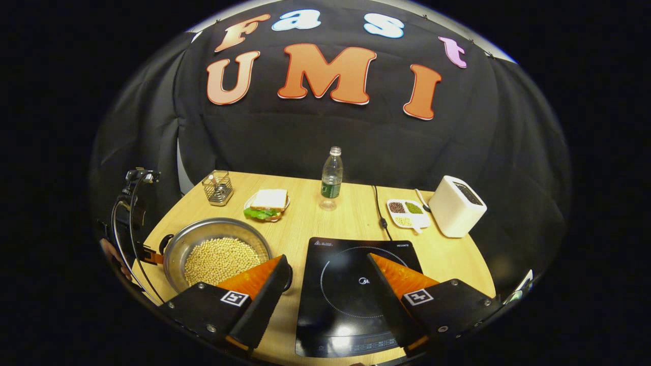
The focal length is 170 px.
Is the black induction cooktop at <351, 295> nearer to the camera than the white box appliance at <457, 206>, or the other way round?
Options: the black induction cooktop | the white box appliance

the black induction cooktop

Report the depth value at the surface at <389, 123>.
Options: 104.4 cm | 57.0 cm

57.0 cm

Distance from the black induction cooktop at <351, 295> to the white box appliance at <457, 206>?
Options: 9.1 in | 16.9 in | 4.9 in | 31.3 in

16.9 in

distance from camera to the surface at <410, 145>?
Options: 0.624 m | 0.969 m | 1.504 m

0.624 m

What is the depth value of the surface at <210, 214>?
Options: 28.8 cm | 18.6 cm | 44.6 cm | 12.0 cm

44.6 cm

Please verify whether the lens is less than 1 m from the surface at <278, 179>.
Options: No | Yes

Yes

